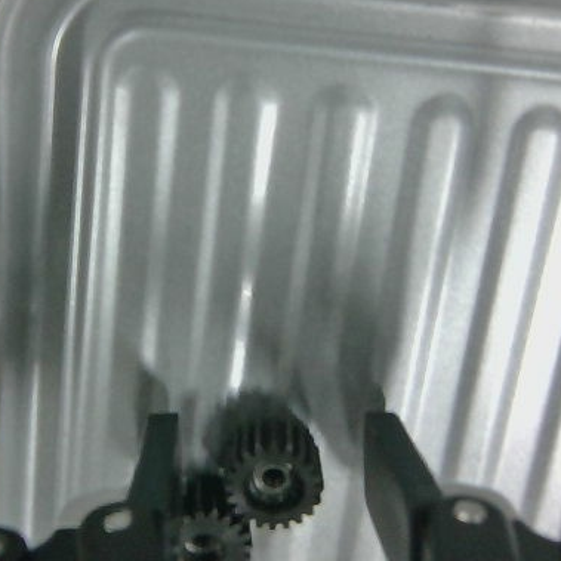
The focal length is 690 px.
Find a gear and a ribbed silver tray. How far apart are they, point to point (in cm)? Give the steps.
Gear: pixel (271, 468), depth ≈ 14.9 cm
Ribbed silver tray: pixel (314, 169), depth ≈ 14.4 cm
Offset in the image plane ≈ 6.5 cm
Depth offset = 14.9 - 14.4 = 0.5 cm
Distance = √(offset in the image plane² + depth offset²) = √(6.5² + 0.5²) = 6.5 cm
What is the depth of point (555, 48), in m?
0.14
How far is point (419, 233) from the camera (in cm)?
14.7
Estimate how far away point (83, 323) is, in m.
0.15
